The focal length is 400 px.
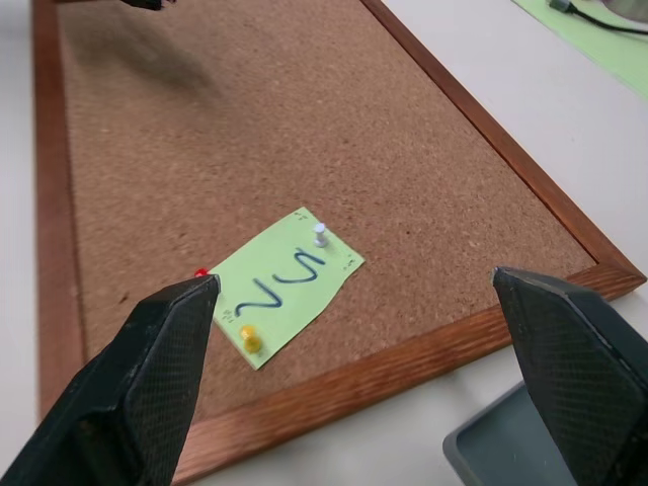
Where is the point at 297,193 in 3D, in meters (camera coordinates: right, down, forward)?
(-0.012, -0.028, 0.228)

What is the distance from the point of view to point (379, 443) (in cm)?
16.7

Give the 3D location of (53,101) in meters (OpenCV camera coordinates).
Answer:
(-0.170, -0.091, 0.252)

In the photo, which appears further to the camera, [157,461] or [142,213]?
[142,213]

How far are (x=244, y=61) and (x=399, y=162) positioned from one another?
0.143m

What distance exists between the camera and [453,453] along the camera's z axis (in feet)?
0.536

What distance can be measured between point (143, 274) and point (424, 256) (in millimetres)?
143

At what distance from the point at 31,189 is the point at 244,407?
0.168 m

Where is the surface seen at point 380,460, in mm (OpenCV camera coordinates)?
(25, 90, 164)

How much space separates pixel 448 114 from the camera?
285 millimetres

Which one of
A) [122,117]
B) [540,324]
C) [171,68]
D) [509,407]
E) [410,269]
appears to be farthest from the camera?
[171,68]

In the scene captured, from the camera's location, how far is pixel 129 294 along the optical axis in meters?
0.183

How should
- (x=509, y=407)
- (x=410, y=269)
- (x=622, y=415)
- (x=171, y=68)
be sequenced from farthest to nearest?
(x=171, y=68)
(x=410, y=269)
(x=509, y=407)
(x=622, y=415)

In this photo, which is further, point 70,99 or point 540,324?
point 70,99

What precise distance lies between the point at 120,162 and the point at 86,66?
10.5 centimetres

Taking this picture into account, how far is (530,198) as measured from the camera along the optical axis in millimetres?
247

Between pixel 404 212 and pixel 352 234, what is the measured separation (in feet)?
0.118

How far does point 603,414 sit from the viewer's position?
0.207 ft

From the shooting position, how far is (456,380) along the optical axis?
0.614ft

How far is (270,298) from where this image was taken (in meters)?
0.190

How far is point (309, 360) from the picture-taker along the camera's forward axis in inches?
6.89

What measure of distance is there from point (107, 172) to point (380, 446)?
200 millimetres
